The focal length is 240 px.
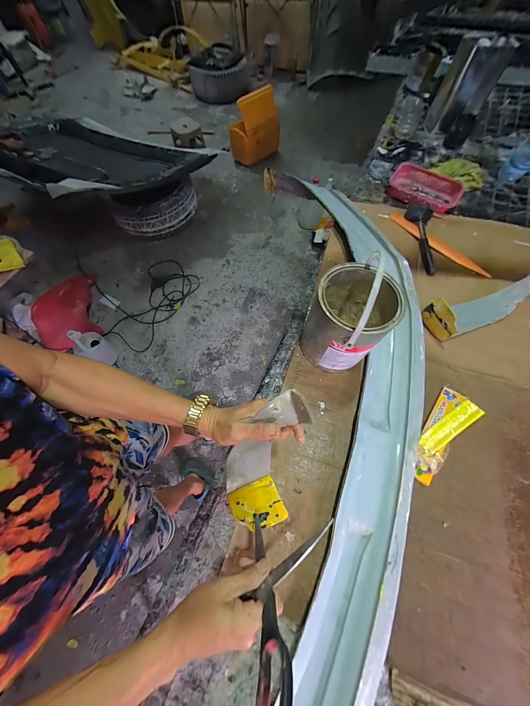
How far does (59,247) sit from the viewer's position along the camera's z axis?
5.796 ft

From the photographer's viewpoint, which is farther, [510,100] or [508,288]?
[510,100]

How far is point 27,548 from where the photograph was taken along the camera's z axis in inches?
8.84

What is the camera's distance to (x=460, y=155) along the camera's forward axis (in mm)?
981

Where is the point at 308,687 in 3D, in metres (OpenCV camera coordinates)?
(0.066, 0.511, 0.370)

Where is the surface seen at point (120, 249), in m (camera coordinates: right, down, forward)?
(-1.074, -0.772, 1.803)

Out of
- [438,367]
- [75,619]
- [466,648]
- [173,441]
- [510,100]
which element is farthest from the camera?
[510,100]

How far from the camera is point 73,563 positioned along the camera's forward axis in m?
0.278

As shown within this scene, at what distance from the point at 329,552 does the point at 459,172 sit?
4.131ft

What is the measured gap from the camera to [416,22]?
124.1cm

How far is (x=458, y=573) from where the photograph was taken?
1.405 feet

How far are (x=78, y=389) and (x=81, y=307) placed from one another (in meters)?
1.497

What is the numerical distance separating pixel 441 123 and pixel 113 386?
5.264ft

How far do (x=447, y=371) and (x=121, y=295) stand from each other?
182.1cm

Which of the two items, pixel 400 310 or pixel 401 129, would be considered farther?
pixel 401 129

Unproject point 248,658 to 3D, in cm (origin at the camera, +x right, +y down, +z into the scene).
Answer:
(-2.6, 49.6, 39.2)

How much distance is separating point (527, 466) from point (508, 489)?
7.5cm

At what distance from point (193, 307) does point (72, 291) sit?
781 mm

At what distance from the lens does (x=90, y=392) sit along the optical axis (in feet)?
1.035

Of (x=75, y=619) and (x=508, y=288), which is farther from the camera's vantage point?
(x=75, y=619)

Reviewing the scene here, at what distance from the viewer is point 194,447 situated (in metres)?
1.223

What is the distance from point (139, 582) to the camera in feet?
3.393

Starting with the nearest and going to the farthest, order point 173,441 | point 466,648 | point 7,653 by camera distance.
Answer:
1. point 7,653
2. point 466,648
3. point 173,441
